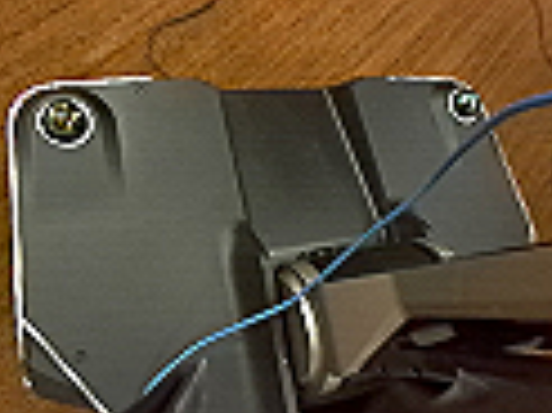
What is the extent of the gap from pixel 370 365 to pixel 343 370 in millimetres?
22

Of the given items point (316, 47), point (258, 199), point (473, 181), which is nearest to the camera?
point (258, 199)

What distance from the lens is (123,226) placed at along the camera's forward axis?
1.317 feet

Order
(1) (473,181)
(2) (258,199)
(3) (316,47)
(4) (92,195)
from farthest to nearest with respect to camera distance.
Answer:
(3) (316,47) → (1) (473,181) → (2) (258,199) → (4) (92,195)

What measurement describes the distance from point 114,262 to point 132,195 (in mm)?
70

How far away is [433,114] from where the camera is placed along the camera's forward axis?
0.596 meters

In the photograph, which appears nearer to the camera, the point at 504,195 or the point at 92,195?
the point at 92,195

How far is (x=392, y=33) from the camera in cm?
97.4

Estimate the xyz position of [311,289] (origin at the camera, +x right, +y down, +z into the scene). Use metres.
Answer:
(0.030, 0.071, 0.346)

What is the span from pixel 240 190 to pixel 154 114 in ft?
0.416

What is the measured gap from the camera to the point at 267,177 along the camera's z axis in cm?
49.6

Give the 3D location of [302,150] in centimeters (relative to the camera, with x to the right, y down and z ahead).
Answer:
(3.5, -7.3, 53.2)

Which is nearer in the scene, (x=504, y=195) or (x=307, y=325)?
(x=307, y=325)

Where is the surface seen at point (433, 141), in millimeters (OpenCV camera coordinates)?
(221, -92, 580)

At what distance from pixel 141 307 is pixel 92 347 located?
0.054 m

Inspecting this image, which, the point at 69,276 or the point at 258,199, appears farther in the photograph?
the point at 258,199

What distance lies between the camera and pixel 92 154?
41.0cm

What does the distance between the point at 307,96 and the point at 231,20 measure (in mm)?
360

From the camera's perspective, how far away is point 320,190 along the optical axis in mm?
517

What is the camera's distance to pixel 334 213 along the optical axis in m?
0.512

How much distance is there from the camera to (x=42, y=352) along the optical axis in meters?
0.352

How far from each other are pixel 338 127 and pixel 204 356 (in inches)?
13.78

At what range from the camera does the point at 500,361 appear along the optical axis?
0.765 feet
